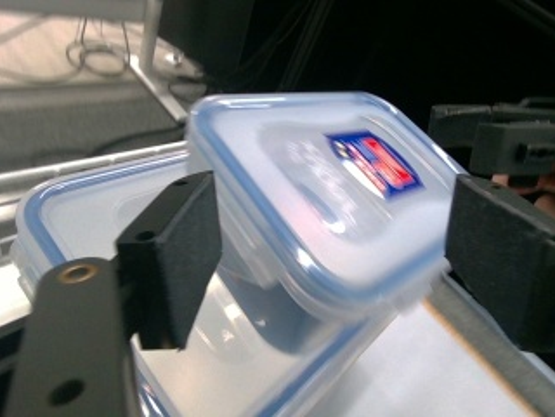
The camera is separated from the spot at 295,21 by 1.5 m.
The actual distance between the spot at 500,75 and the larger box located at 80,216 is close to 1.2 m.
The additional distance from the camera to the spot at 248,77, beyond the spot at 408,56, is 0.5 m.
For the larger box located at 80,216 versus the spot at 63,47, the deeper object is the spot at 63,47.
The camera sees the spot at 500,75 at a depth of 1.1 m.
Of the spot at 39,202 and the spot at 330,28, the shallower in depth is the spot at 39,202.
